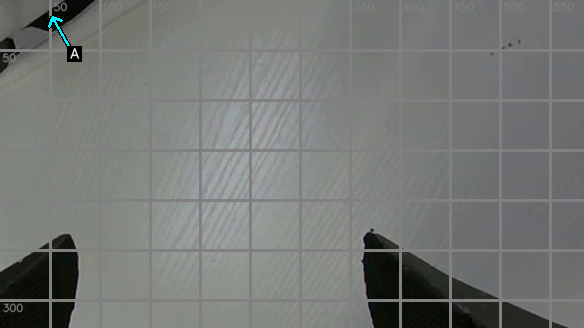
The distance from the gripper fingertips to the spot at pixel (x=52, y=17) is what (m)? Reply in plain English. Distance from the fingertips to the spot at pixel (x=52, y=17): 0.276 m.
